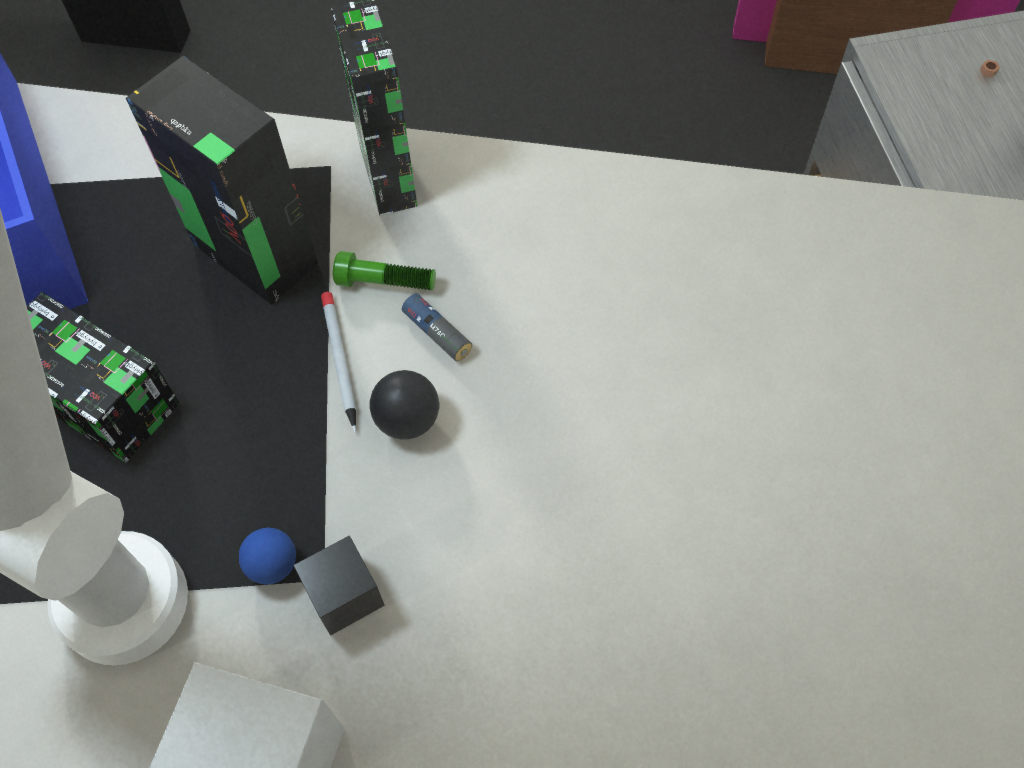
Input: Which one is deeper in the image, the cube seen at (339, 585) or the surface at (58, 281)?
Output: the surface at (58, 281)
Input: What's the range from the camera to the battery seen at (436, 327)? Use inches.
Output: about 35.9 in
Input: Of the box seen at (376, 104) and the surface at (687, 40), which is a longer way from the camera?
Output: the surface at (687, 40)
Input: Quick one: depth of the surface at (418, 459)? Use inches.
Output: about 34.4 in
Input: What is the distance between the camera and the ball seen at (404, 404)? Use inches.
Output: about 33.0 in
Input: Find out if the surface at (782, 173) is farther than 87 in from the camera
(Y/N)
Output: N
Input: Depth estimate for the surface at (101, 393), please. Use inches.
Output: about 32.4 in
